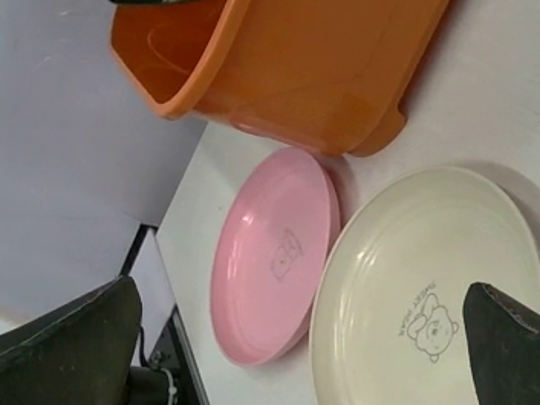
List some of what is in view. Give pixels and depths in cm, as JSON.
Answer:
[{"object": "bin", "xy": [341, 3], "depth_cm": 38.8}, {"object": "cream plate", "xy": [426, 326], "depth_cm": 37.3}]

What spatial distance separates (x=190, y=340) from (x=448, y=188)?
406mm

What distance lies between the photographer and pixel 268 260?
0.572 m

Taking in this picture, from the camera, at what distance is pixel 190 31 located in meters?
0.709

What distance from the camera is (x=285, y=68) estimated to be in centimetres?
39.2

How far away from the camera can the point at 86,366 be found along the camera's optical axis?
12.0 cm

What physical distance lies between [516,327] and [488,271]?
0.249 metres

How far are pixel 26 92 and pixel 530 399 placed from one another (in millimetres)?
791

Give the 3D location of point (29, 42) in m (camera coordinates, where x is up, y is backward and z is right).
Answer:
(0.194, -0.763, -0.290)

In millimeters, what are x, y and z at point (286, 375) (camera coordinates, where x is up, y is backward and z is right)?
(-146, -500, 15)

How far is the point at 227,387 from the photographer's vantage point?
0.585 meters

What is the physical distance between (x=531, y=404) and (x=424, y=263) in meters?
0.297

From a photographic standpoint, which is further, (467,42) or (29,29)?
(29,29)

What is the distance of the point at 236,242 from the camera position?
619 mm

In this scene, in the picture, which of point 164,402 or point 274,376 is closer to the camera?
point 274,376

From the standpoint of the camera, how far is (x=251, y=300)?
1.895 ft

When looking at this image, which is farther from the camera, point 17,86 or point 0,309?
point 17,86

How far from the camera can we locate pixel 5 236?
2.842ft
